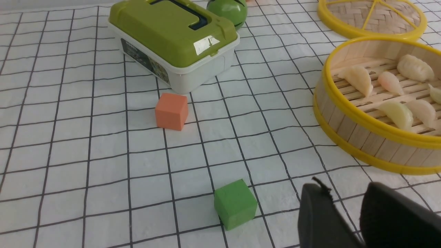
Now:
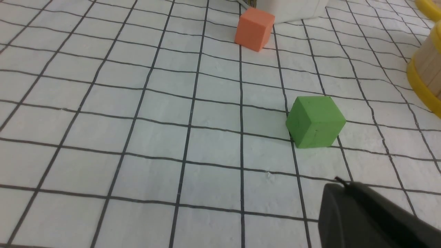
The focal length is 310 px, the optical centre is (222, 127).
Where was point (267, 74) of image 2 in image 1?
[192, 155]
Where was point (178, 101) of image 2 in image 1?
[117, 217]
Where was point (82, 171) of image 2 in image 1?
out of view
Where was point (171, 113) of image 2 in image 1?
[112, 234]
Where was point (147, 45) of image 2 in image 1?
[78, 162]
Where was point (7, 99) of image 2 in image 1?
out of view
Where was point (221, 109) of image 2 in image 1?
[156, 212]
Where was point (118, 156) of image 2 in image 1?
out of view
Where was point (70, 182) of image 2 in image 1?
out of view
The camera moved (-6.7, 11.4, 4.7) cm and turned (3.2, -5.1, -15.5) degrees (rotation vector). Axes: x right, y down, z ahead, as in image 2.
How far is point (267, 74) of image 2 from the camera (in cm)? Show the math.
Match in image 1: (192, 155)
Lens distortion: small
Without the rotation = (192, 155) rotated by (-3.2, 5.1, 15.5) degrees = (211, 167)
Shift in y = 167 − 74 = 93 px
Pixels from centre = 167 − 127 = 40 px
Depth = (focal length × move down − pixels from centre × move ahead) ÷ shift = (310 × 11.4 − 40 × 4.7) ÷ 93 = (3534 − 188) ÷ 93 = 3346 ÷ 93 = 36.0 cm
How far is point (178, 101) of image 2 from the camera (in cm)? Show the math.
Match in image 1: (117, 217)
Lens distortion: small
Without the rotation = (117, 217) rotated by (-3.2, 5.1, 15.5) degrees = (123, 205)
Shift in y = 205 − 101 = 104 px
Pixels from centre = 205 − 127 = 78 px
Depth = (focal length × move down − pixels from centre × move ahead) ÷ shift = (310 × 11.4 − 78 × 4.7) ÷ 104 = (3534 − 366.6) ÷ 104 = 3167.4 ÷ 104 = 30.5 cm
